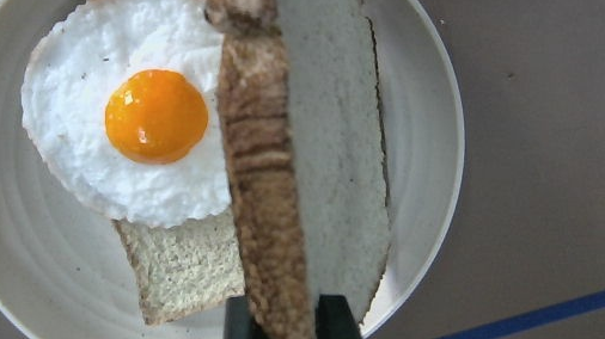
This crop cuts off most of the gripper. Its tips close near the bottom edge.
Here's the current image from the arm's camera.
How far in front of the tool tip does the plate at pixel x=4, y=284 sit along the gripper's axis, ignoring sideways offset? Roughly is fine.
~6 centimeters.

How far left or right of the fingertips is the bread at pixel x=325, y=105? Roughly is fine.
1 centimeter to the right.

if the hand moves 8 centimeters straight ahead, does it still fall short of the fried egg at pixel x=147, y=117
No.

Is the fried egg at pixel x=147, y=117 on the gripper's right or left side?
Left.

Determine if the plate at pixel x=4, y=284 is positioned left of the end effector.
Yes.

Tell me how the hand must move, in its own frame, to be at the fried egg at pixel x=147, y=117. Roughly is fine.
It's 5 centimeters to the left, 6 centimeters up and 4 centimeters forward in the gripper's frame.

